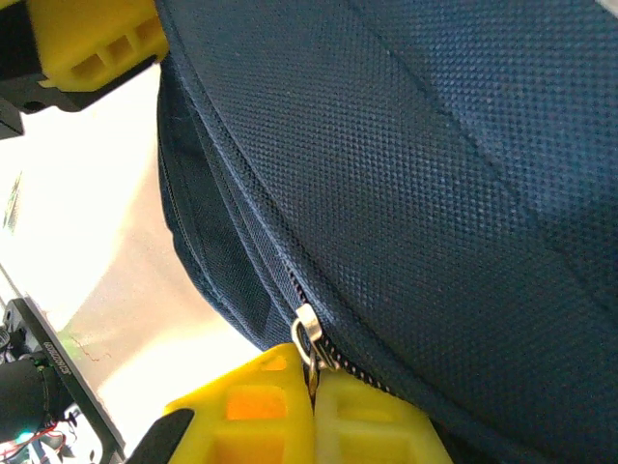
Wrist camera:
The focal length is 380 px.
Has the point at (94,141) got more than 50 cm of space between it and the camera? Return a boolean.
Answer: False
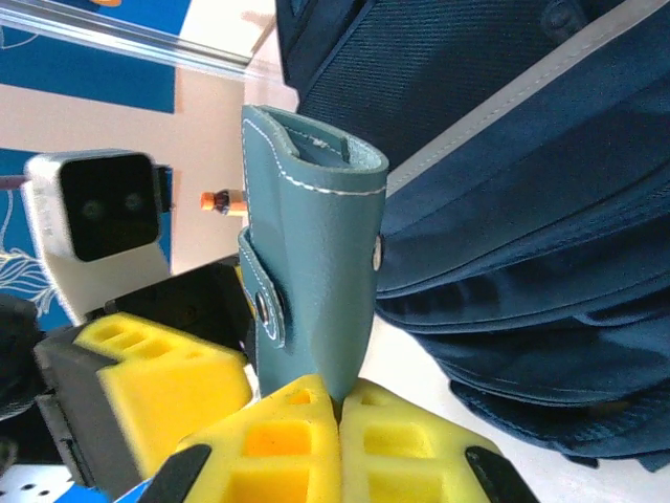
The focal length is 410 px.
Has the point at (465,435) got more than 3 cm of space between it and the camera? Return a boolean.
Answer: True
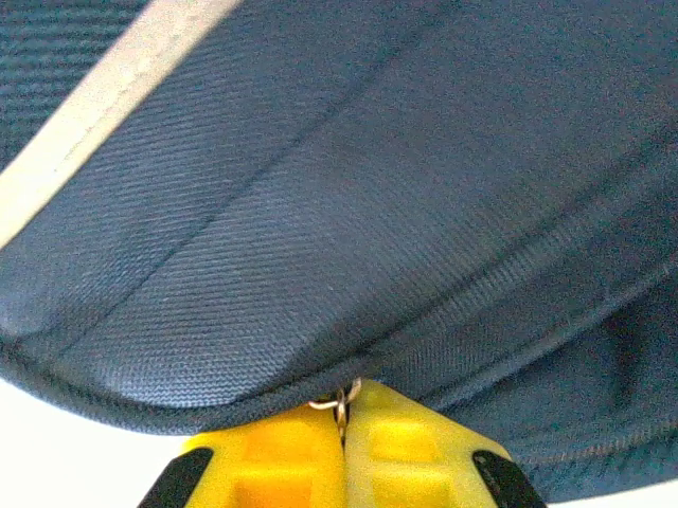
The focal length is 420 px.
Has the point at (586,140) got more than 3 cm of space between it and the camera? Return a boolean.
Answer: True
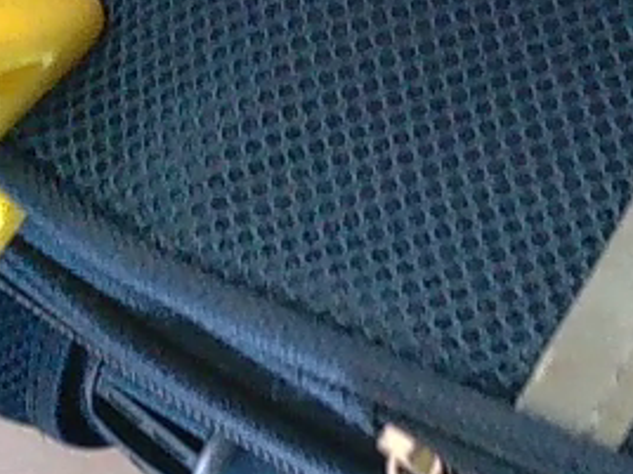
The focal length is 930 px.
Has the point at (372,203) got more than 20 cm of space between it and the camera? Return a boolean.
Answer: False
